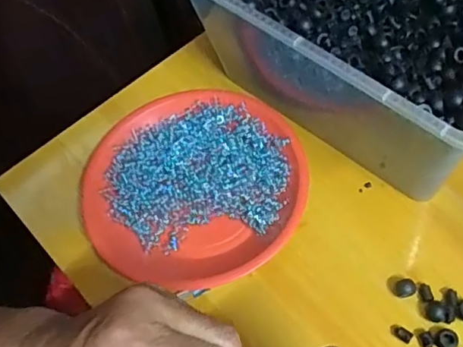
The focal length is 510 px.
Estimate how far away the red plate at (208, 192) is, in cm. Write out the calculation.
Opposite edges: (79, 192), (308, 192)
Actual size ≈ 20.5 cm
Size in pixels = 308 - 79 = 229 px
Distance = focal length * actual size / size in pixels = 510 * 20.5 / 229 = 45.7 cm
